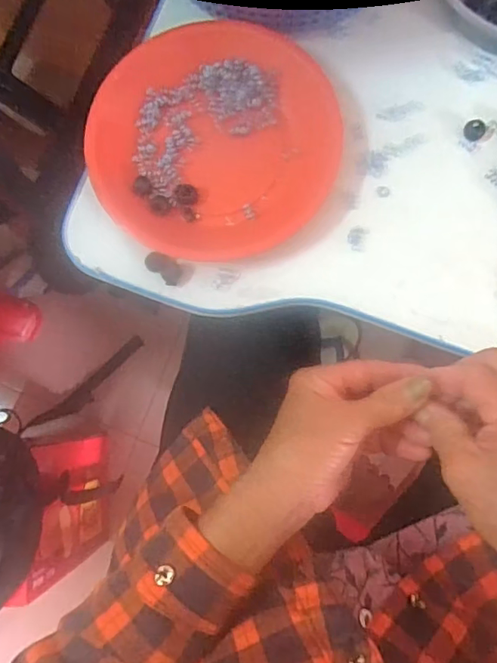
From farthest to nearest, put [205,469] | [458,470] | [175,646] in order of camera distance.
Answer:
[205,469] > [175,646] > [458,470]

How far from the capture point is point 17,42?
0.511m

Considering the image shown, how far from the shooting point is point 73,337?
41.60 inches

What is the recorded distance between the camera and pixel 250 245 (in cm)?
41.3

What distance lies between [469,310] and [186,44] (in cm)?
31.1

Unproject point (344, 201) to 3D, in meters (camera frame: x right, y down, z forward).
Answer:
(0.076, -0.103, 0.408)

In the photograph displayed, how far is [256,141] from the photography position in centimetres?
42.1

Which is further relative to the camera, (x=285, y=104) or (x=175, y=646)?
(x=285, y=104)

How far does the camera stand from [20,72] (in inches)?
20.77

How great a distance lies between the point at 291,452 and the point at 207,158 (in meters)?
0.246

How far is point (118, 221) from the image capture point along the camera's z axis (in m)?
0.398

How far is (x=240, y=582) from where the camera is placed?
1.075ft

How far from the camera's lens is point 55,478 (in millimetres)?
722

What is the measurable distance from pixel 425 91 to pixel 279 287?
0.202m

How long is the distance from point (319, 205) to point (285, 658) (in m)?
0.314

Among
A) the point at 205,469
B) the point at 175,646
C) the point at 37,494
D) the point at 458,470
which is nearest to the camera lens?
the point at 458,470

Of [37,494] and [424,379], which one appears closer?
[424,379]

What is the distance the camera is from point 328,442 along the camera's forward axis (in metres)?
0.314

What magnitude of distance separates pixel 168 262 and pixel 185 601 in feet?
0.785

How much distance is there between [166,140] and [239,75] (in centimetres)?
7.9

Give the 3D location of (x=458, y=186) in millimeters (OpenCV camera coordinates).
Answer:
(166, -115, 407)

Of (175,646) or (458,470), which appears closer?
(458,470)

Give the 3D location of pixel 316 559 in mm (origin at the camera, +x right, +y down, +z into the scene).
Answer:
(48, 163, 367)
